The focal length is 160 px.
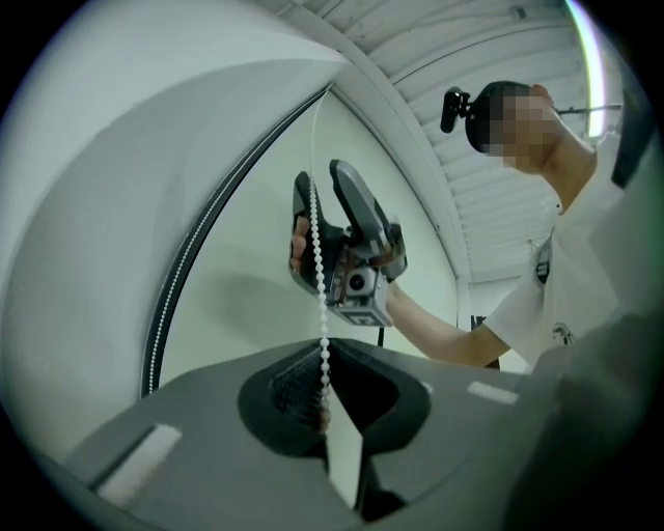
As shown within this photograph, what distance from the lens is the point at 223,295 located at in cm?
21.0

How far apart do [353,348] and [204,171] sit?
374 millimetres

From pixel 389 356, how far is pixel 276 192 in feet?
1.14

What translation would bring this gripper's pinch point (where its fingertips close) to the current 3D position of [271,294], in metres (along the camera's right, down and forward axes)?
(-0.111, 0.000, 0.154)

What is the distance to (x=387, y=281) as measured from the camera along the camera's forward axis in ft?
0.62

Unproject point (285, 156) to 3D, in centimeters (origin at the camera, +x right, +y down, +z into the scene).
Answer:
(-11.2, -27.7, 34.7)

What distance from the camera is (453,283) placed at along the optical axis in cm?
216.4

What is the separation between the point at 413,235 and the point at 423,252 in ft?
0.68

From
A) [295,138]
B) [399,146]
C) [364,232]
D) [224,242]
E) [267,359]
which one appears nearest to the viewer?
[267,359]

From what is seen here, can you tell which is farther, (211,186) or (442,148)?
(442,148)

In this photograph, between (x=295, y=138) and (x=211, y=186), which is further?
(x=295, y=138)

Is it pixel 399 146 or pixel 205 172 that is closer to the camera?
pixel 205 172

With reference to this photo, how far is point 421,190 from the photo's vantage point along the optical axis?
1.17 metres

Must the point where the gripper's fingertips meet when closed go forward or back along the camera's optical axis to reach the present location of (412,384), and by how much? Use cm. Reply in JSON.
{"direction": "back", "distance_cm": 6.2}

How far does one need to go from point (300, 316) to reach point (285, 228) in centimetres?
18.0

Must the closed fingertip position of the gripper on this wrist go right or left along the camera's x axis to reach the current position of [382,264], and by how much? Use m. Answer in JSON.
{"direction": "right", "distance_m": 0.052}

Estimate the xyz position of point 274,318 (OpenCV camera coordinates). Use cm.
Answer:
(-9.7, 9.6, 25.7)

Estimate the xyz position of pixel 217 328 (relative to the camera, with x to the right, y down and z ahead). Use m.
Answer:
(-0.166, 0.095, 0.193)

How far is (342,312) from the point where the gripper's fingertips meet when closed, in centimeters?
7.2

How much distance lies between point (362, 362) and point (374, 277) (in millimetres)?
102

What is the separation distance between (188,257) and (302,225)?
0.650ft

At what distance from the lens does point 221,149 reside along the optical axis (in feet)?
0.82

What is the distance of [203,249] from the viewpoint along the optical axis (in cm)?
20.3

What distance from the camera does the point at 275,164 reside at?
0.32 m

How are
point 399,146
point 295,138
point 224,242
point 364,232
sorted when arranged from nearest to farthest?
point 364,232, point 224,242, point 295,138, point 399,146

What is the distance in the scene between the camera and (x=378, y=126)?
0.80 meters

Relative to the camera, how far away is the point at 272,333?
249 mm
